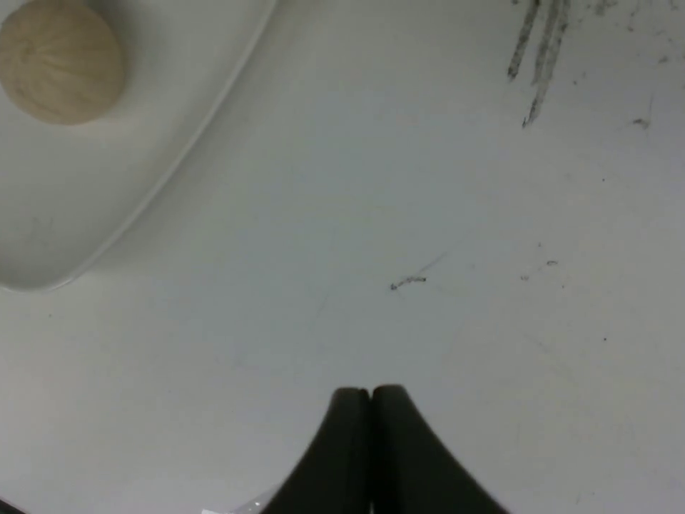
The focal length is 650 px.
the point at (477,364) observed depth: 28.9 centimeters.
the point at (231,151) observed depth: 29.9 centimeters.
the point at (108,53) observed depth: 27.8 centimeters.
the point at (556,28) observed depth: 28.7 centimeters.
